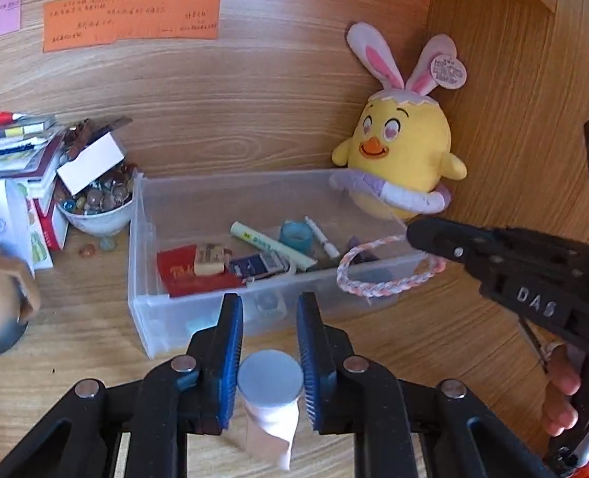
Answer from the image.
Q1. Point (295, 141) vs point (321, 353): how much deeper into the scene is the first?
A1. Roughly 14.5 in.

Q2. Is point (161, 279) farther from the camera than point (519, 171)?
A2. Nope

Q3. For point (358, 367) and point (472, 18), whose distance to the camera is larger?
A3. It would be point (472, 18).

Q4. I want to know how far point (392, 383) is from the camera.
A4. It's 2.9 in away.

